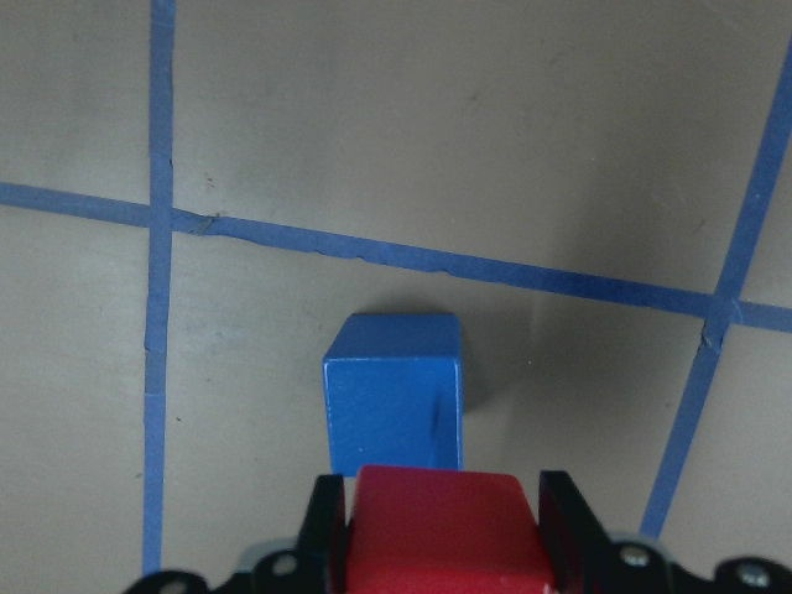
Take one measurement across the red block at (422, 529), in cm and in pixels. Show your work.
Physical size: about 4.7 cm
Edges: (352, 529), (537, 529)
Size in the image = 537 - 352 = 185 px
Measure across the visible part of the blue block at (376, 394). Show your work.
Physical size: about 4.9 cm
Edges: (325, 396), (461, 391)
Size in the image = sqrt((461 - 325)^2 + (396 - 391)^2) = 136 px
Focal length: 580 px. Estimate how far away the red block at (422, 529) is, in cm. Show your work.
Depth = focal length * physical size / size in the image = 580 * 4.7 / 185 = 14.7 cm
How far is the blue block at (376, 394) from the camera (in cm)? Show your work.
Depth = focal length * physical size / size in the image = 580 * 4.9 / 136 = 20.9 cm
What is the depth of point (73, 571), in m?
0.305
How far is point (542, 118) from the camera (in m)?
0.220
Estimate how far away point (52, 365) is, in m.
0.271
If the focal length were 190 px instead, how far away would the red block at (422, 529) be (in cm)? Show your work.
Depth = focal length * physical size / size in the image = 190 * 4.7 / 185 = 4.8 cm
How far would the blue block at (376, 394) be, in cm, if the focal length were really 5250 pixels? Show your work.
Depth = focal length * physical size / size in the image = 5250 * 4.9 / 136 = 189.2 cm
